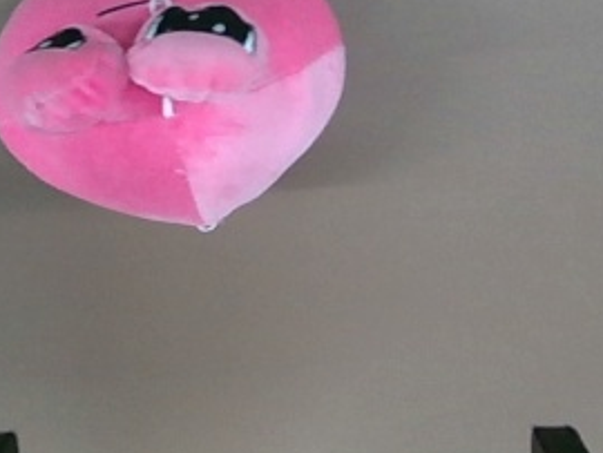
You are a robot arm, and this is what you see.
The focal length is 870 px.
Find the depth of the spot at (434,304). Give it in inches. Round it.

The camera is 24 inches from the spot at (434,304).

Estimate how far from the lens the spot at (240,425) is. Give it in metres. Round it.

It's roughly 0.64 metres from the lens.

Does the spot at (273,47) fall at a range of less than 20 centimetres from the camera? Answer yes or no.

no

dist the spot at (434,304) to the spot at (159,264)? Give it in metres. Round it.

That's roughly 0.19 metres.

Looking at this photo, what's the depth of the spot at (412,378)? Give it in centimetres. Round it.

Its depth is about 62 centimetres.

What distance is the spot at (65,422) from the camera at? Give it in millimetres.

It's roughly 638 millimetres from the lens.

